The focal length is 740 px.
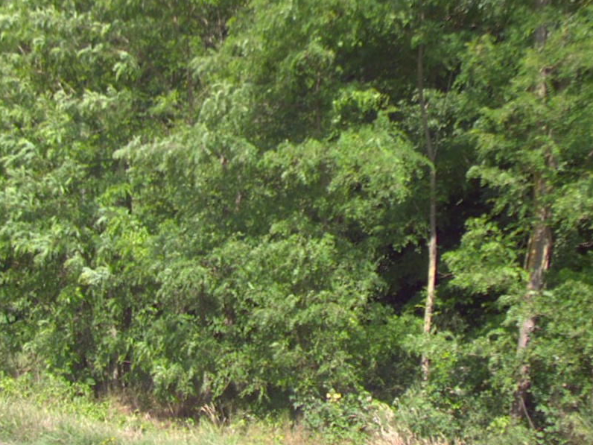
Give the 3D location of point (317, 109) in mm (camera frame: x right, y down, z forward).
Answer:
(234, -1409, 9847)

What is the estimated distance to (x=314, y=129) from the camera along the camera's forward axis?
997cm

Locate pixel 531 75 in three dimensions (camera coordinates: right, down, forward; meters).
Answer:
(2.45, -1.51, 8.68)

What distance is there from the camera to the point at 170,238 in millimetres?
11481

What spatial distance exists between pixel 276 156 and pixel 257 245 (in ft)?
4.25

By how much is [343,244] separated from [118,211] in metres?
3.43

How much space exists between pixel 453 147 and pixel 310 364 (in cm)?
397

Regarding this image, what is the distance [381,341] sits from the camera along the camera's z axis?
10.7 m

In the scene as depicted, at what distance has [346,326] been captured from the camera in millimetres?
9049

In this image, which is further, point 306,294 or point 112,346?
point 112,346

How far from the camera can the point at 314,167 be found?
993cm

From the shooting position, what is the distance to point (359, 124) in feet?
31.1

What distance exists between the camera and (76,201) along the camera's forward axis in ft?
36.9

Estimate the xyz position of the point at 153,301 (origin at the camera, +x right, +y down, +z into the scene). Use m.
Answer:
(-2.06, 1.10, 10.55)

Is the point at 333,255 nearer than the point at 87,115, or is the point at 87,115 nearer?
the point at 333,255

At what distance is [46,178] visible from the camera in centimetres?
1103

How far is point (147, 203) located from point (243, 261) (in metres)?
2.82

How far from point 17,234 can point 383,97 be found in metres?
5.23

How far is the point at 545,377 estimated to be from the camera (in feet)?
28.7

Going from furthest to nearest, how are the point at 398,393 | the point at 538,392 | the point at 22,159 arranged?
the point at 398,393 → the point at 22,159 → the point at 538,392

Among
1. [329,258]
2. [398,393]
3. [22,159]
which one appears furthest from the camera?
[398,393]

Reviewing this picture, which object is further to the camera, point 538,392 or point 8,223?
point 8,223

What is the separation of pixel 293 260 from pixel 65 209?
381 centimetres
